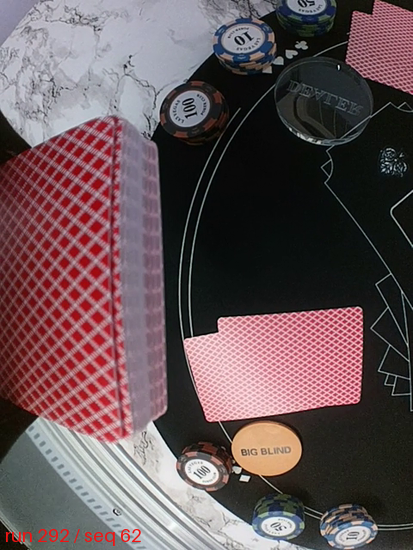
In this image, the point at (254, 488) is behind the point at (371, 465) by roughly 2.8 cm.
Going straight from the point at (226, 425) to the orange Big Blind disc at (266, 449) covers 3.2 cm.
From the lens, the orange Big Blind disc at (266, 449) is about 17.2 cm away.
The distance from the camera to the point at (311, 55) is 14.1 cm.
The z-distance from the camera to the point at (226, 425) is 18.2 cm.
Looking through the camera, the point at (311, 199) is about 15.4 cm away.
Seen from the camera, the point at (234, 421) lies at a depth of 18.0 cm.
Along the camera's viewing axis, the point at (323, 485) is 16.4 cm out.
